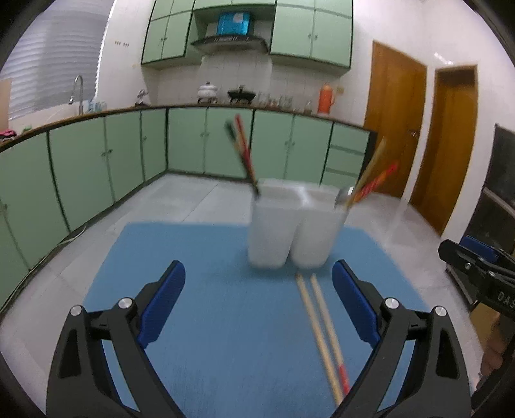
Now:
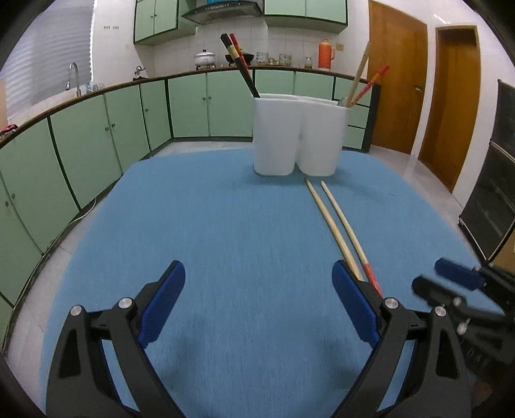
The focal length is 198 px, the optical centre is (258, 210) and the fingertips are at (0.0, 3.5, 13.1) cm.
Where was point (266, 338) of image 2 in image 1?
out of view
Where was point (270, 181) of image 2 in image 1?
[262, 275]
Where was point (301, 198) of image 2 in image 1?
[291, 297]
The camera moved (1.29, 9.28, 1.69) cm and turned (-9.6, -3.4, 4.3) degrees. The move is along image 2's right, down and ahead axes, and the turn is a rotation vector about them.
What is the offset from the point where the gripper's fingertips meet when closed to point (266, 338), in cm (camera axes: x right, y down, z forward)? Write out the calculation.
Same point in image 1: out of view, so can't triangulate
Estimated depth: about 12.3 cm
Right of the camera: about 0.5 cm
Down from the camera: about 9.3 cm
Offset = (right, down, depth) - fingertips = (0.5, 9.3, 12.3) - (0.0, 3.5, 13.1) = (0.5, 5.8, -0.8) cm
Between the fingers? no
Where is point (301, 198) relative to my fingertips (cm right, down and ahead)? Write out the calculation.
Same point in image 1: (291, 297)
Lens distortion: too large to triangulate
Estimated depth: about 26.4 cm
Right of the camera = (x - centre x) * depth / focal length = (301 - 258) * 26.4 / 198 = 5.7 cm
Down from the camera = (y - centre y) * depth / focal length = (198 - 210) * 26.4 / 198 = -1.6 cm
Offset = (right, down, depth) - fingertips = (5.7, -1.6, 26.4) - (0.0, 3.5, 13.1) = (5.7, -5.1, 13.3) cm
Between the fingers? no
